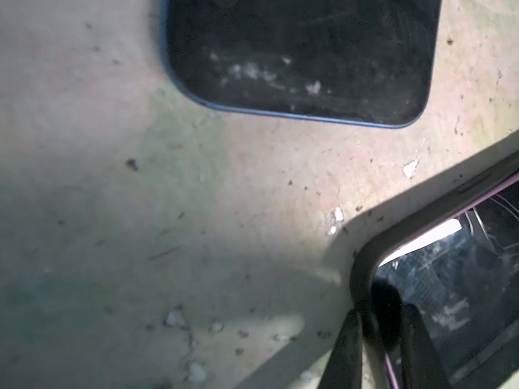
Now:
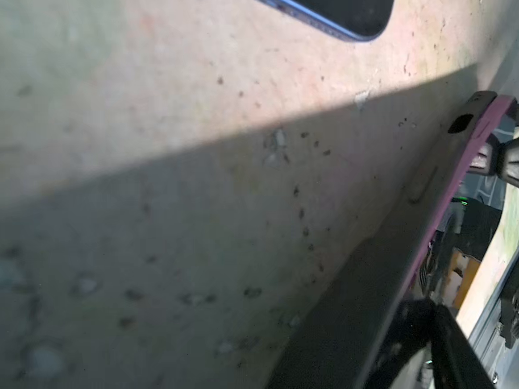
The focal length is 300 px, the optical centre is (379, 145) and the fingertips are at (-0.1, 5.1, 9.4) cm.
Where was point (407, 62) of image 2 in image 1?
[458, 124]
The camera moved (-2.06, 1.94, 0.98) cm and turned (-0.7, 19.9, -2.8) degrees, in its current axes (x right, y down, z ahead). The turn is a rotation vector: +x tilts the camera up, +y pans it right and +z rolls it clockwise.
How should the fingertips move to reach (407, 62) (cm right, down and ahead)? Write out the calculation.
In image 1: (458, 124)
Lens distortion: small
With the camera's turn undone = (458, 124) rotated by (0.7, -19.9, 2.8) degrees = (353, 122)
Parallax in y = 122 - 62 = 60 px
Pixels from centre = 122 - 145 = -23 px
Depth = (focal length × move down - pixels from centre × move ahead) / parallax = (300 × 1.94 - (-23) × 0.98) / 60 = (582 - (-22.54)) / 60 = 604.54 / 60 = 10.1 cm
Right of the camera ≈ 0.9 cm
Down from the camera ≈ -2.6 cm
Offset = (right, down, depth) - fingertips = (0.9, -2.6, 10.1) - (-0.1, 5.1, 9.4) = (1.0, -7.7, 0.7) cm
Between the fingers? no
